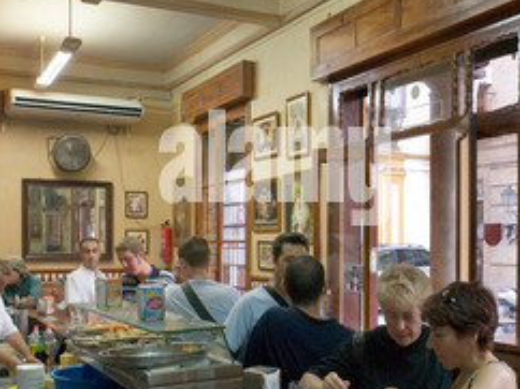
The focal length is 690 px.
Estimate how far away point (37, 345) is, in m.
4.438
